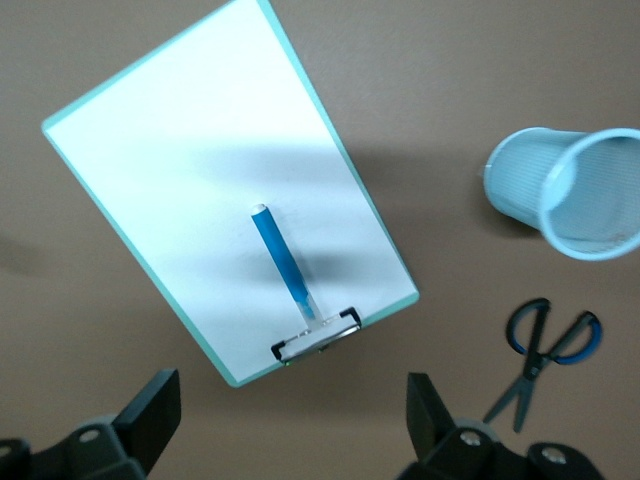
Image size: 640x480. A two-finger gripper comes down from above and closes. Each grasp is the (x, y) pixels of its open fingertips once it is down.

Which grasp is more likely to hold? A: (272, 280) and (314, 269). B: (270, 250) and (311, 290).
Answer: A

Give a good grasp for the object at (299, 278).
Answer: [[270, 273], [307, 258]]

